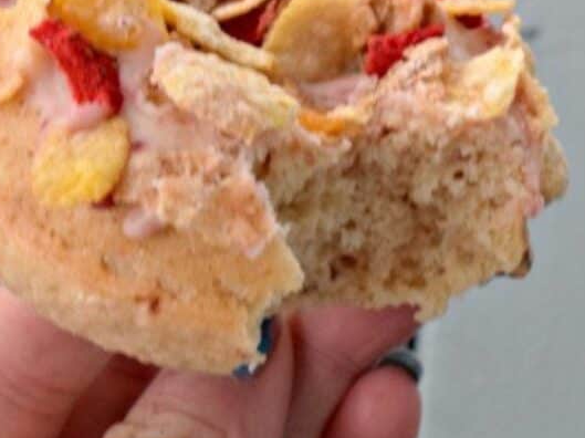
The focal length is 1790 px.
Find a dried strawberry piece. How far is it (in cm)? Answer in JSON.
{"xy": [81, 64], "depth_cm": 21.1}
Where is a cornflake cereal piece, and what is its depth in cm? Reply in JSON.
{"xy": [221, 92], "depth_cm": 20.7}
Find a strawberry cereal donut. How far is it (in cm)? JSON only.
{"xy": [221, 116], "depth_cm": 20.7}
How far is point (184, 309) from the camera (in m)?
0.21
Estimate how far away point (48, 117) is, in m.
0.21
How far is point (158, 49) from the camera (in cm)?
21.2
